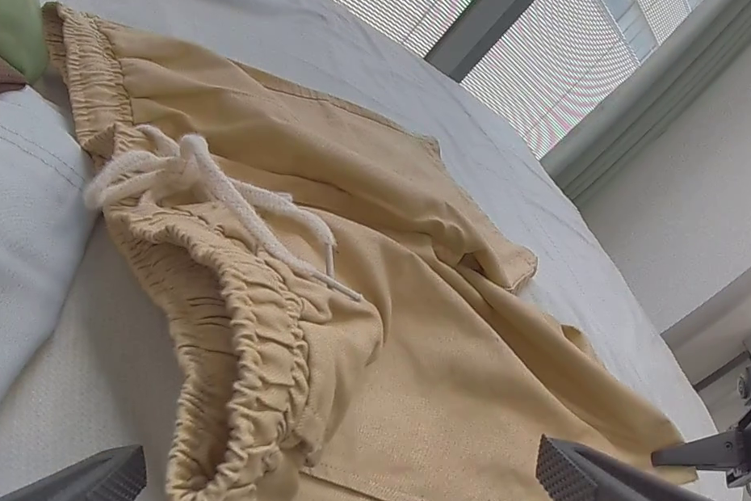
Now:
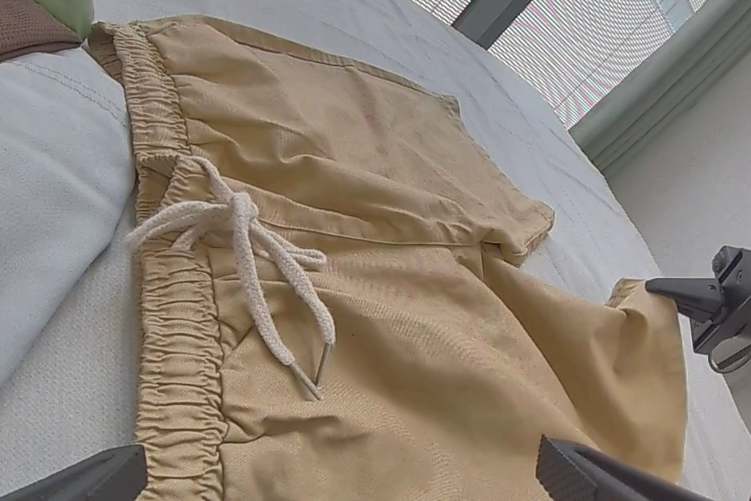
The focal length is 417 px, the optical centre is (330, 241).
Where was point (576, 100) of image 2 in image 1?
[542, 129]
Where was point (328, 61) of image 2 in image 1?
[303, 101]
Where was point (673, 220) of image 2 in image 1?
[644, 248]
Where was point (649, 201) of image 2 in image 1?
[619, 230]
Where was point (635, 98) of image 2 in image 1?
[603, 129]
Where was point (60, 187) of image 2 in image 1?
out of view
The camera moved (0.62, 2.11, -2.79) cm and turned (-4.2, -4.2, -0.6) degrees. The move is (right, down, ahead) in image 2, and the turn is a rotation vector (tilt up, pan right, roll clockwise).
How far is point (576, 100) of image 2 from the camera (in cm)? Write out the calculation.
Match in image 1: (542, 129)
Lens distortion: too large to triangulate
Estimated depth: about 157.5 cm
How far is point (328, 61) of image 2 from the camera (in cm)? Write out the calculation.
Match in image 1: (303, 101)
Lens distortion: too large to triangulate
Estimated depth: about 41.6 cm
